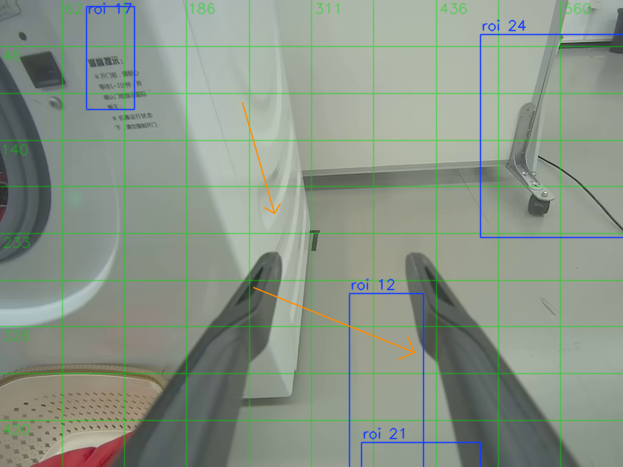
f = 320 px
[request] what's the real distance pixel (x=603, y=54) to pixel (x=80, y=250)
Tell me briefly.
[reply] Roughly 115.1 inches in a straight line.
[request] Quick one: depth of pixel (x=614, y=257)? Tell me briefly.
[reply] Close to 23.2 inches.
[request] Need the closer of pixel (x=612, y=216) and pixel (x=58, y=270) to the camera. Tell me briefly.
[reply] Closer: pixel (x=58, y=270)
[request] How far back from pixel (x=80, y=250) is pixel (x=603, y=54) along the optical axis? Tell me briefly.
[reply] 63.3 inches behind.
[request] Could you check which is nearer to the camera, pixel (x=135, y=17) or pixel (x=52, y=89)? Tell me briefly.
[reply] Closer: pixel (x=135, y=17)
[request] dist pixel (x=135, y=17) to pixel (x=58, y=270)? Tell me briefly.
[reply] Roughly 10.0 inches.
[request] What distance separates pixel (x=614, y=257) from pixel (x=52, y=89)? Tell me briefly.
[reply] About 34.5 inches, straight-line.
